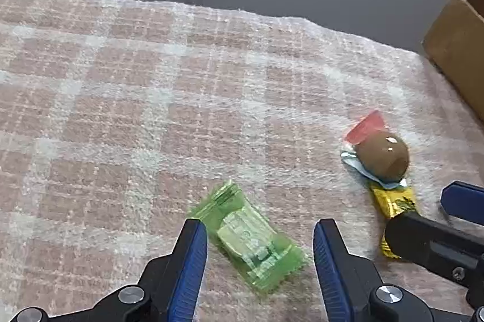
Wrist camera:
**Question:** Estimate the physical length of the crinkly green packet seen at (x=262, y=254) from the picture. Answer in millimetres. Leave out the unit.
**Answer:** 46

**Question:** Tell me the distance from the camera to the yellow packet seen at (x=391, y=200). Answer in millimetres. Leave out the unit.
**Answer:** 156

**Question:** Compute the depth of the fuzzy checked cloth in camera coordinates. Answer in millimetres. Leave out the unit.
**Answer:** 135

